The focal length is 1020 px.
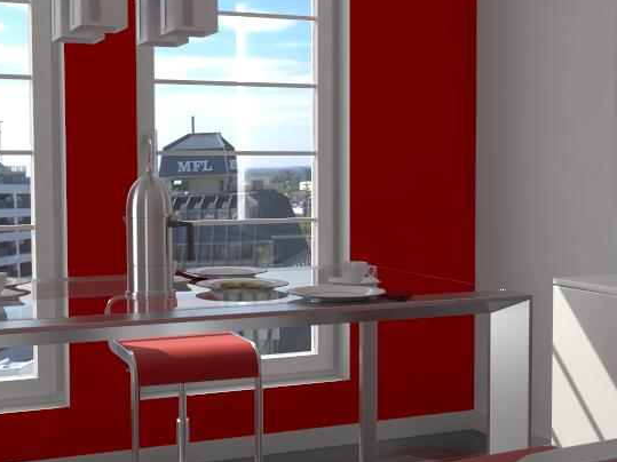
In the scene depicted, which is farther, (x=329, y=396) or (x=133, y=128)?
(x=329, y=396)

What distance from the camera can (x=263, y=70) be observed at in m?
4.59

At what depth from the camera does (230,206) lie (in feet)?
15.0

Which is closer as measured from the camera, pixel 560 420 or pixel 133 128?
pixel 560 420

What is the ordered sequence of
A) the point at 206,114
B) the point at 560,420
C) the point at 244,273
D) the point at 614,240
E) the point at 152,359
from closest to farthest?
the point at 244,273 < the point at 152,359 < the point at 560,420 < the point at 614,240 < the point at 206,114

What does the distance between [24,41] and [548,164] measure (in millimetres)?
2289

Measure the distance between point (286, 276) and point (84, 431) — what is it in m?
1.93

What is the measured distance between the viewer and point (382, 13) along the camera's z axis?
4.69 meters

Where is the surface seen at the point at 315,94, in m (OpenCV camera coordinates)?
(0.03, -0.63, 4.70)

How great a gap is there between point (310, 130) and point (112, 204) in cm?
103

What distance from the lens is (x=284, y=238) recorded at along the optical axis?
468cm

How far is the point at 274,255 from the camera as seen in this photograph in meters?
4.66

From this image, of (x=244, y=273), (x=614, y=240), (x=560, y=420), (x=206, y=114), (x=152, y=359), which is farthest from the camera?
(x=206, y=114)

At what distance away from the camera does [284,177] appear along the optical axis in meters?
4.66

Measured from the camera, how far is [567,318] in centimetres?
365

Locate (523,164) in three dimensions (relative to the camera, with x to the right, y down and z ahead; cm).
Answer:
(97, -30, 462)

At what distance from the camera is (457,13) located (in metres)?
4.86

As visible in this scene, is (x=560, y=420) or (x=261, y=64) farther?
(x=261, y=64)

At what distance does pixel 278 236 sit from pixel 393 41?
1.05 m

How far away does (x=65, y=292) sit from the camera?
2.31m

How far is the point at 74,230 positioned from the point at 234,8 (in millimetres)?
1230

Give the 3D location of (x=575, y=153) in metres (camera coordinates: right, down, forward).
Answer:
(1.12, -0.32, 4.30)

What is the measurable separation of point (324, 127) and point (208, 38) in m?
0.68
